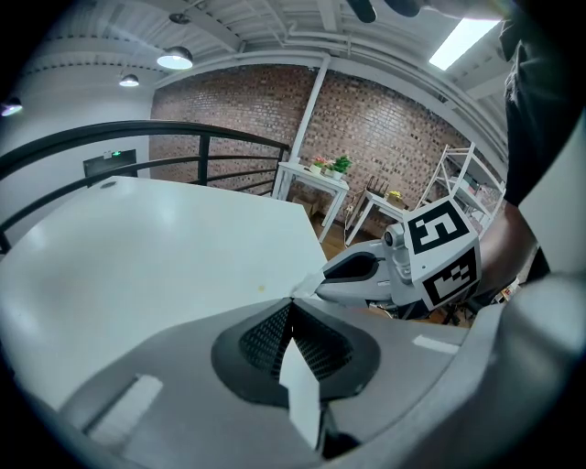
- Which is at a greater distance from the camera, pixel column 290, row 179 or pixel column 304, row 171?
- That's pixel column 290, row 179.
- Given 8 centimetres, is pixel column 174, row 307 nearer the camera than that? True or false?
- false
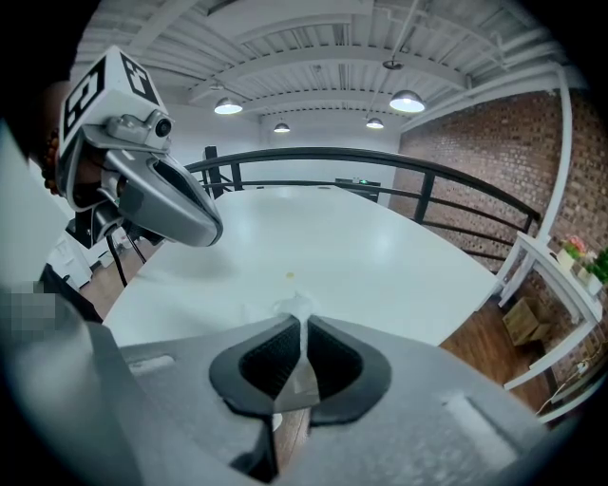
- Which is at a greater distance from the camera, pixel column 408, row 153 or the railing at pixel column 428, row 196?
- That's pixel column 408, row 153.
- Given 30 centimetres, is pixel column 431, row 276 nearer the camera than that? True or false?
- true
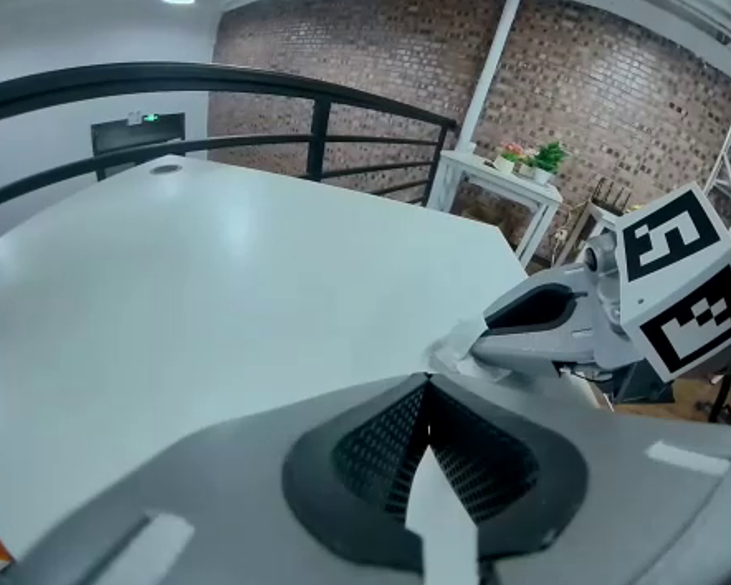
- Which is at a greater distance from the camera, pixel column 625, row 114 or the tissue at pixel column 455, row 349?
- That's pixel column 625, row 114.
- Given 300 centimetres, is pixel column 321, row 175 nearer the camera than that? True or false?
- true
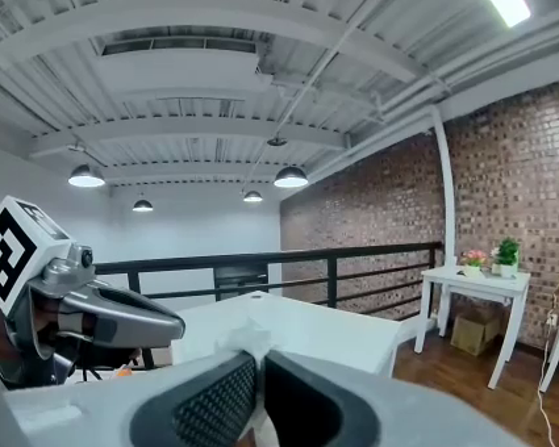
- Which is at a greater distance from the camera, pixel column 246, row 90 or the table at pixel column 300, row 318?
- That's pixel column 246, row 90.
- Given 200 centimetres, is pixel column 290, row 146 nearer the camera than that? True or false?
- false
